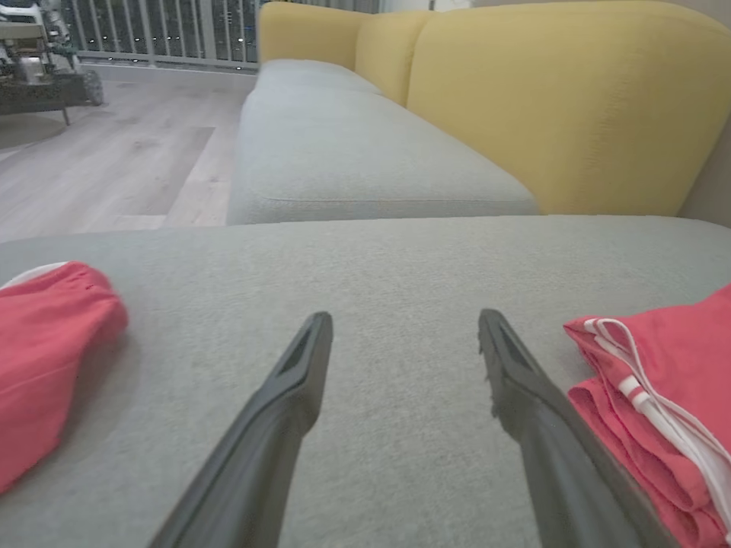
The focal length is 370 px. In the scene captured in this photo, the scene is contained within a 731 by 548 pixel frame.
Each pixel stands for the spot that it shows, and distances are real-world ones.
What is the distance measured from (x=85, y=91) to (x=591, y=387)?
120.48 inches

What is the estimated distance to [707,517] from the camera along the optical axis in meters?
0.147

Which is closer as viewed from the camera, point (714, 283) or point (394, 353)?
point (394, 353)

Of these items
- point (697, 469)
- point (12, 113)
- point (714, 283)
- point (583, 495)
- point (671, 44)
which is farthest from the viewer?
point (12, 113)

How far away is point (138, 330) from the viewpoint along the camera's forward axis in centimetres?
25.0

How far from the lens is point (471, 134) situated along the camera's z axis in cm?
103.4

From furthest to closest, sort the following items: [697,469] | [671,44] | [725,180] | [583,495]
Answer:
[725,180], [671,44], [697,469], [583,495]

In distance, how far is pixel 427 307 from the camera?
281 millimetres

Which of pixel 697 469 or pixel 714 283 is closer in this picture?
pixel 697 469

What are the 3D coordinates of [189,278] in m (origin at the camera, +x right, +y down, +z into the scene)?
(-0.138, 0.004, 0.307)

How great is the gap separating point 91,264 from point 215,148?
5.821 ft

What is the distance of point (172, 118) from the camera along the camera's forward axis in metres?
2.343

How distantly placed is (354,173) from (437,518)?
1.832 feet

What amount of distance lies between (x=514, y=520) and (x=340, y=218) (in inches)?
19.55

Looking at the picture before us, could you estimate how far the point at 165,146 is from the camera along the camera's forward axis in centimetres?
185.6

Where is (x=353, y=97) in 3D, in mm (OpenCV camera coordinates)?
(-36, -597, 1281)

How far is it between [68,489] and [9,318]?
3.66 inches

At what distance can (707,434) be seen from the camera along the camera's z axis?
0.165 m

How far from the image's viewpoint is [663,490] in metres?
0.159

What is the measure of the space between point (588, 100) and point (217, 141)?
1839 millimetres

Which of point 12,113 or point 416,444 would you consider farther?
point 12,113

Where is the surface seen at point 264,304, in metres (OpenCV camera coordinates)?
(-0.073, 0.022, 0.279)

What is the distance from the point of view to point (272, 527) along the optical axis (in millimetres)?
62
